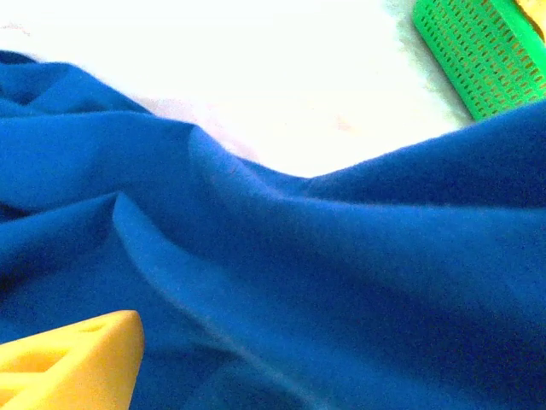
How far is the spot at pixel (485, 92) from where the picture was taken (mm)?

Its depth is about 330 mm.

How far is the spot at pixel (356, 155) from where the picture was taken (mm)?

Its depth is about 303 mm.

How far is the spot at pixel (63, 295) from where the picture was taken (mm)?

Its depth is about 173 mm.

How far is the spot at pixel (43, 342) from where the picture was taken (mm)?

Its depth is about 73 mm.

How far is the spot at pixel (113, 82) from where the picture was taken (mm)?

Its depth is about 261 mm.

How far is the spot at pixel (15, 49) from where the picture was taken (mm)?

Its depth is about 248 mm.

